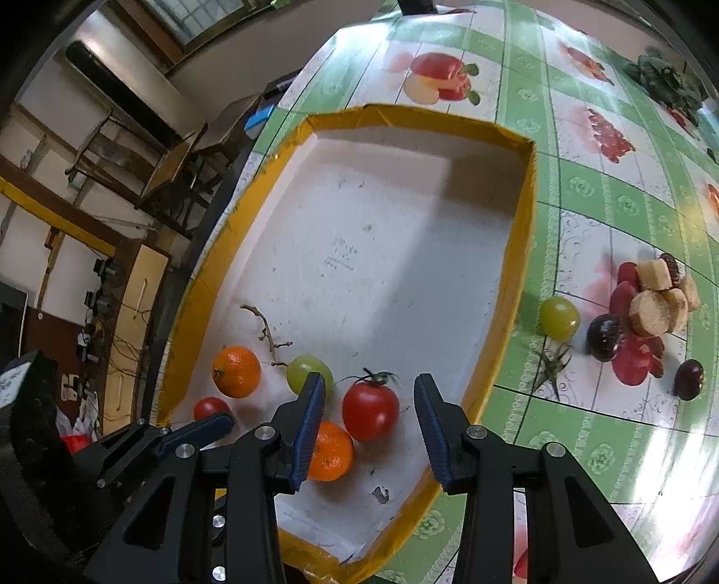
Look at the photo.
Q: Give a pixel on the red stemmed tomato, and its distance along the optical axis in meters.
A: <370, 411>, 0.135 metres
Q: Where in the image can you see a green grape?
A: <558, 317>
